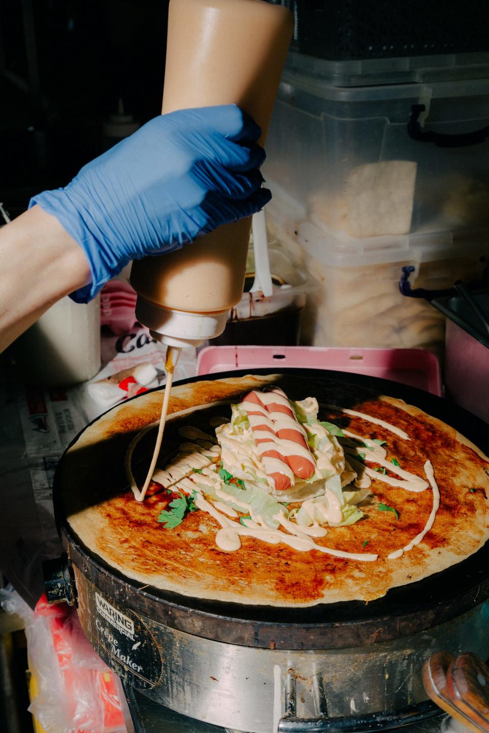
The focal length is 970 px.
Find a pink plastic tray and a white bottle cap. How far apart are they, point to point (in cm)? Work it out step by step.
Pink plastic tray: pixel (327, 359), depth ~ 109.8 cm
White bottle cap: pixel (179, 324), depth ~ 73.4 cm
Difference in the image plane ~ 14.6 cm
Depth difference = 109.8 - 73.4 = 36.4 cm
Straight-line distance = sqrt(difference in the image plane**2 + depth difference**2) = sqrt(14.6**2 + 36.4**2) = 39.2 cm
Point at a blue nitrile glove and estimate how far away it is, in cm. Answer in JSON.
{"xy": [161, 188], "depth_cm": 69.0}
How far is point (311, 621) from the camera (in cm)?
67.6
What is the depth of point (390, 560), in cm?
73.9
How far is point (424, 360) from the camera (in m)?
1.08
